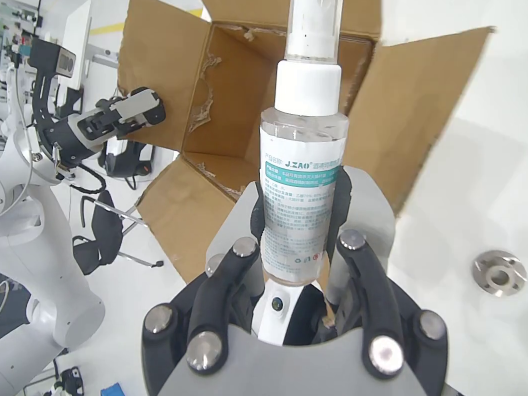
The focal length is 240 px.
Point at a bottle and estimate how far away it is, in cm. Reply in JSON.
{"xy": [304, 132], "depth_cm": 9.2}
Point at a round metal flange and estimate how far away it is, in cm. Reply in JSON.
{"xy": [500, 273], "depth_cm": 27.1}
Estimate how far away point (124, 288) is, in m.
2.515
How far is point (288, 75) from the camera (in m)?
0.088
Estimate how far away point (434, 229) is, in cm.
33.2
